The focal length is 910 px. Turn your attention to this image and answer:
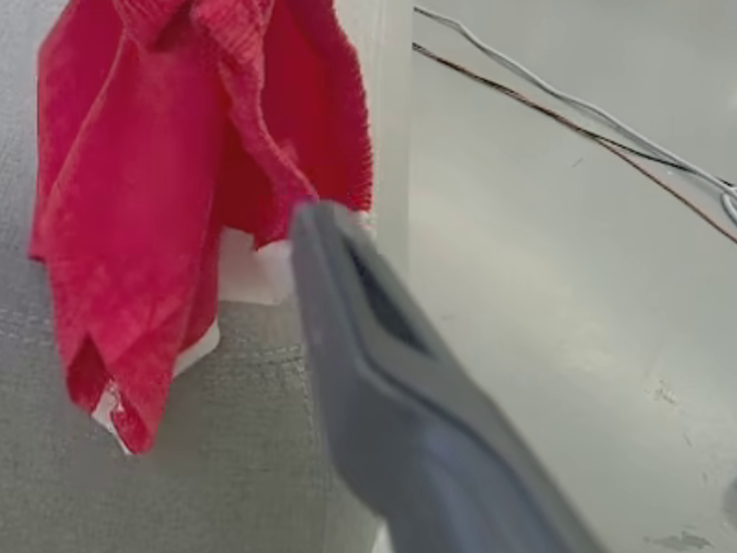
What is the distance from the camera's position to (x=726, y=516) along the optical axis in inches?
32.63

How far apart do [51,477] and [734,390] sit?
762 mm

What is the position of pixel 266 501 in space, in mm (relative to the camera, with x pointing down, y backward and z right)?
(86, -360, -39)

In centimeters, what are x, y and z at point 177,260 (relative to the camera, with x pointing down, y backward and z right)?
(-0.4, -29.5, -6.1)

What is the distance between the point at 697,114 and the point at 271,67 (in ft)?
4.064

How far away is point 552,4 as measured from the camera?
5.515 ft

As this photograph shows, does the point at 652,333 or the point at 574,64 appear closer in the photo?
the point at 652,333

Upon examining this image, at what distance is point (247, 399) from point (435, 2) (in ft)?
4.328

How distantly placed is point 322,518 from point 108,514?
0.085 metres

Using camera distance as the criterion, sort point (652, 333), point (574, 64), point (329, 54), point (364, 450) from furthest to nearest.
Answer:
1. point (574, 64)
2. point (652, 333)
3. point (329, 54)
4. point (364, 450)

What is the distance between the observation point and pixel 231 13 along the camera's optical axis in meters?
0.253

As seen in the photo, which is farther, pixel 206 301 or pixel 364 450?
pixel 206 301

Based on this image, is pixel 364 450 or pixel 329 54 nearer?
pixel 364 450

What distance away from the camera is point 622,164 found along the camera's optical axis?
4.152 feet

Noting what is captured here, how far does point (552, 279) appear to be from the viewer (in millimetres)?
1021

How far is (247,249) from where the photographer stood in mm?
347

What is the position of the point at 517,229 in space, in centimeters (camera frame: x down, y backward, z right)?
(-5.3, -107.7, 15.2)

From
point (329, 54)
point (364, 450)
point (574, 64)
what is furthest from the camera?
point (574, 64)

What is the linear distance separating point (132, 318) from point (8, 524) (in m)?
0.113

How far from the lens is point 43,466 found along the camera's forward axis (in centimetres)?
33.3

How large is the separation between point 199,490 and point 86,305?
92 mm

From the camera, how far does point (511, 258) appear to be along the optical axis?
1.027 meters

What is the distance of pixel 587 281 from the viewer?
1033 mm
